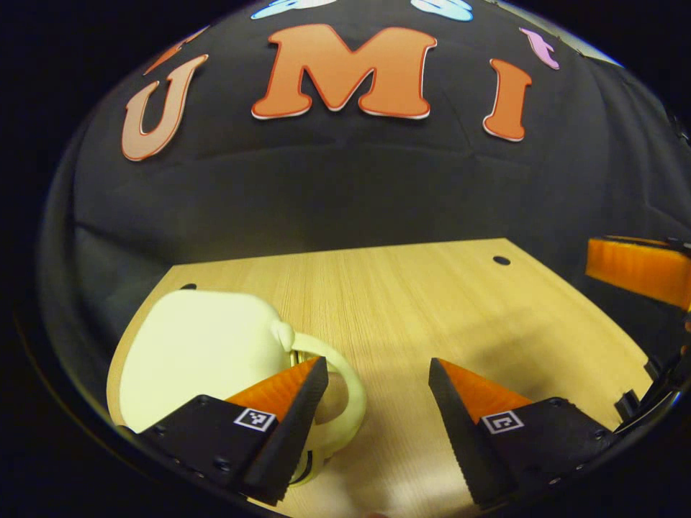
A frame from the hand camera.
Farther one, the spot at pixel (339, 235) or the light wooden table at pixel (425, 302)? Answer: the spot at pixel (339, 235)
So how far away from us is the spot at pixel (465, 420) in this picture? Answer: 63 mm
I'd like the distance from the camera to the spot at pixel (517, 398). Answer: 66 mm
What distance separates the spot at pixel (483, 224) from the camera? Answer: 621 mm
Could you tell me how far apart the spot at pixel (465, 420) and the light wooden table at pixel (425, 302) really are? Answer: 370 mm
If you measured straight from the spot at pixel (483, 224) to the spot at pixel (517, 398) with a ruler, what would you get? Answer: 688 mm
Checking: how far is the spot at pixel (357, 92) from my camera right now? Answer: 346 mm
